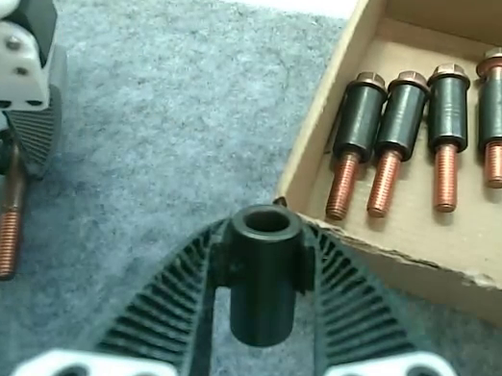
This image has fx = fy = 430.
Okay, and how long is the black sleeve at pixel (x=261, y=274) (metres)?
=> Approximately 0.039 m
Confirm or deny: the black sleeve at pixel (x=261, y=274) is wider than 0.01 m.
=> Yes
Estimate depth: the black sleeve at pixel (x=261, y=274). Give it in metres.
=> Approximately 0.113 m
